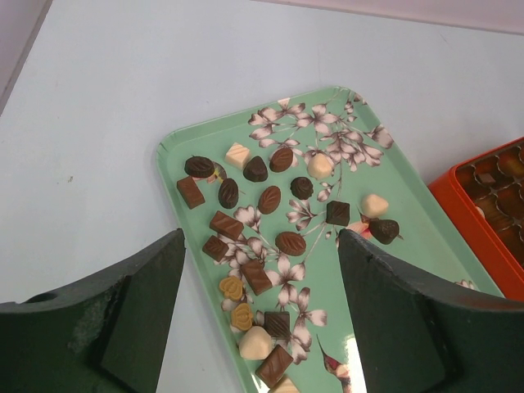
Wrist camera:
How far are the fingers' ends from the dark heart-shaped chocolate at pixel [255, 169] (cm)? Answer in a sentence.
Answer: Distance is 24.8 centimeters.
Figure out the distance from the fingertips to the flowery green tray at pixel [332, 122]. (Unit: cm) Answer in a sentence.
Answer: I estimate 34.8 centimeters.
